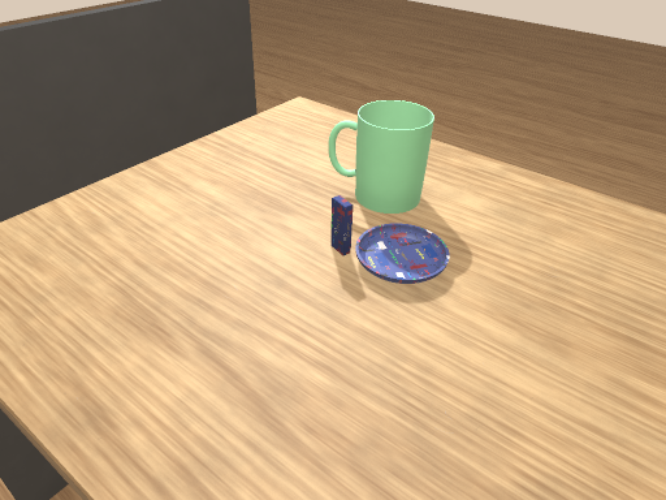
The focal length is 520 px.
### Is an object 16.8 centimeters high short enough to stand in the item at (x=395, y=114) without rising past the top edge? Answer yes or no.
No.

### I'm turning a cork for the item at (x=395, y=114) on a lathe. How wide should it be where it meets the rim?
9.5 centimeters.

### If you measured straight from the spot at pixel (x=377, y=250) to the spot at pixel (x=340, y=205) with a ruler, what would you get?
8.0 centimeters.

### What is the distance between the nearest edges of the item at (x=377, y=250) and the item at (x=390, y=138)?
4.7 centimeters.

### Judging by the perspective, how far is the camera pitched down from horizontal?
37°.

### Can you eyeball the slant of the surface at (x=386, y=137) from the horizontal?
90°.

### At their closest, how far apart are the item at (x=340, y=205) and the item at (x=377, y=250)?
0.6 centimeters.

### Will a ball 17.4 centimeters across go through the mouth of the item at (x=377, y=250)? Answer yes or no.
No.

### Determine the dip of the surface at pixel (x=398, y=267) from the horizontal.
0°.

